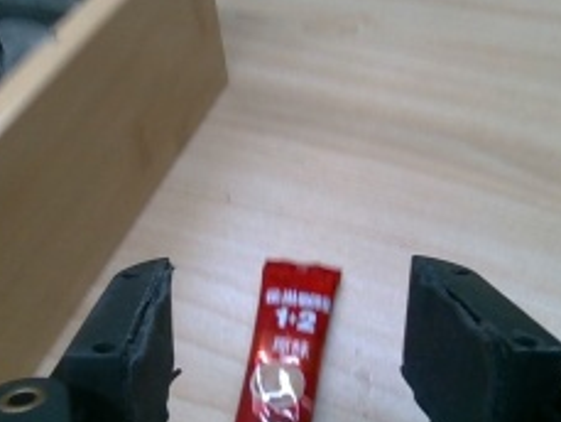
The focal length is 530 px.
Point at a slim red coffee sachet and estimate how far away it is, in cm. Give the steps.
Position in the image: (278, 420)
Endpoints: (237, 403), (309, 418)
Size in pixels = sqrt((309 - 237)**2 + (418 - 403)**2) = 74 px
Actual size ~ 2.1 cm
Depth = focal length * actual size / size in pixels = 530 * 2.1 / 74 = 15.0 cm
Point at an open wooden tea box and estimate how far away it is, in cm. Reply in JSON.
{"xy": [11, 199], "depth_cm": 14.8}
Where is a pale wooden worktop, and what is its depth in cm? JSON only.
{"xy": [525, 111], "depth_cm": 22.2}
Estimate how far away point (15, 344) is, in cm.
16.7
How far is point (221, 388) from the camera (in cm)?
16.9
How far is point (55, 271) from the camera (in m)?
0.175
